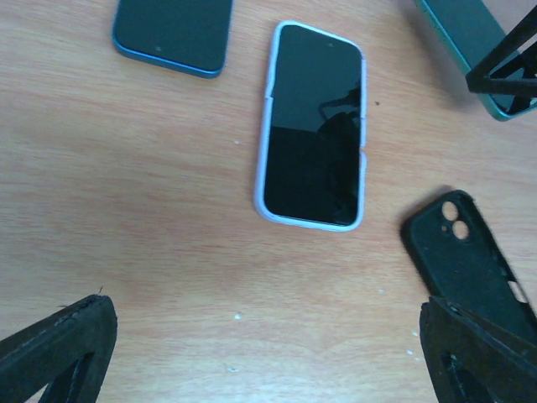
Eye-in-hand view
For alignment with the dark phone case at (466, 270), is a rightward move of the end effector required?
Yes.
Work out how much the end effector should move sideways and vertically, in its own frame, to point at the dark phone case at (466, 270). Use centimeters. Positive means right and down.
(15.6, 9.1)
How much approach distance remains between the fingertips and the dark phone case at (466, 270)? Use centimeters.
13.8
